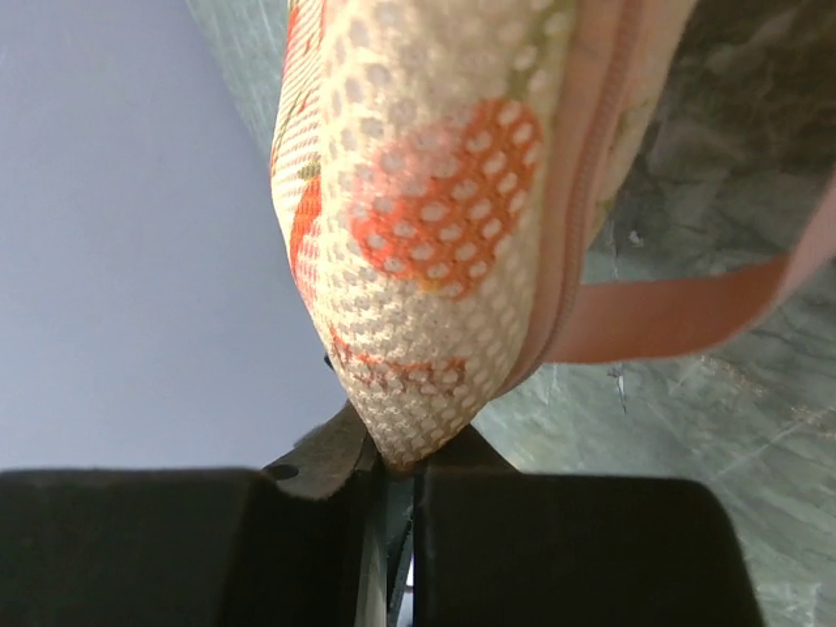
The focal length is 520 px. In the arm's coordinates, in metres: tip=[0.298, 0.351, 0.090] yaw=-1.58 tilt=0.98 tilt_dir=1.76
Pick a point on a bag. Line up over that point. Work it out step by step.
Bag: at (457, 140)
Where the gripper would land: (598, 257)
Error right in the picture ≈ 0.011 m (measured in the arm's xy plane; from this camera angle, the point appears left of the landing spot)
Error up in the picture ≈ 0.091 m
Picture right, in the arm's axes = (cos(yaw), sin(yaw)) = (cos(-1.58), sin(-1.58)) = (-0.009, -1.000)
Picture up, in the arm's axes = (-sin(yaw), cos(yaw)) = (1.000, -0.009)
Move = error right * picture right + error up * picture up = 0.011 * (-0.009, -1.000) + 0.091 * (1.000, -0.009) = (0.091, -0.012) m
Goal = tip + move = (0.298, 0.351) + (0.091, -0.012) = (0.389, 0.339) m
Length of the move = sqrt(0.091^2 + (-0.012)^2) = 0.092 m
Lined up already (within 0.02 m)? 0.092 >= 0.02, so no
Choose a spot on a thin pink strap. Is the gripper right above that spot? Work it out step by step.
Thin pink strap: at (643, 319)
Where the gripper would land: (598, 257)
Error right in the picture ≈ 0.026 m
Error up in the picture ≈ 0.003 m
Picture right, in the arm's axes = (cos(yaw), sin(yaw)) = (cos(-1.58), sin(-1.58)) = (-0.009, -1.000)
Picture up, in the arm's axes = (-sin(yaw), cos(yaw)) = (1.000, -0.009)
Move = error right * picture right + error up * picture up = 0.026 * (-0.009, -1.000) + 0.003 * (1.000, -0.009) = (0.003, -0.026) m
Goal = tip + move = (0.298, 0.351) + (0.003, -0.026) = (0.301, 0.325) m
Length of the move = sqrt(0.003^2 + (-0.026)^2) = 0.026 m
Lined up (within 0.02 m)? 0.026 >= 0.02, so no
